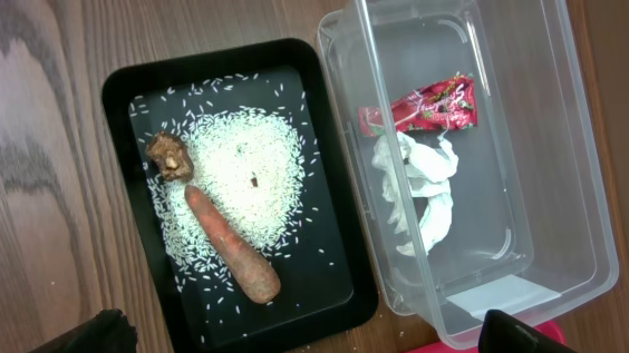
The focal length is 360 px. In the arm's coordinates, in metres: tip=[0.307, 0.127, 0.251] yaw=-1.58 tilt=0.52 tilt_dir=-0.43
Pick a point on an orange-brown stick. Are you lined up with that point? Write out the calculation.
Orange-brown stick: pixel (251, 268)
Spot straight below the gripper: (245, 241)
Error right in the image ≈ 0.005 m
Error up in the image ≈ -0.024 m
Image right, in the arm's axes = (cos(yaw), sin(yaw)) = (cos(-1.58), sin(-1.58)) = (-0.009, -1.000)
Image up, in the arm's axes = (-sin(yaw), cos(yaw)) = (1.000, -0.009)
Move = error right · image right + error up · image up = 0.005 · (-0.009, -1.000) + (-0.024) · (1.000, -0.009) = (-0.024, -0.005) m
Goal = tip + move = (0.307, 0.127) + (-0.024, -0.005) = (0.283, 0.122) m
Distance to move = √((-0.024)² + (-0.005)²) = 0.025 m
Lined up (within 0.02 m)? 0.025 ≥ 0.02, so no
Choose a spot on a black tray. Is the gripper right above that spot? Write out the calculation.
Black tray: pixel (327, 298)
Spot straight below the gripper: (245, 241)
Error right in the image ≈ 0.086 m
Error up in the image ≈ -0.062 m
Image right, in the arm's axes = (cos(yaw), sin(yaw)) = (cos(-1.58), sin(-1.58)) = (-0.009, -1.000)
Image up, in the arm's axes = (-sin(yaw), cos(yaw)) = (1.000, -0.009)
Move = error right · image right + error up · image up = 0.086 · (-0.009, -1.000) + (-0.062) · (1.000, -0.009) = (-0.063, -0.085) m
Goal = tip + move = (0.307, 0.127) + (-0.063, -0.085) = (0.244, 0.042) m
Distance to move = √((-0.063)² + (-0.085)²) = 0.106 m
Lined up (within 0.02 m)? 0.106 ≥ 0.02, so no
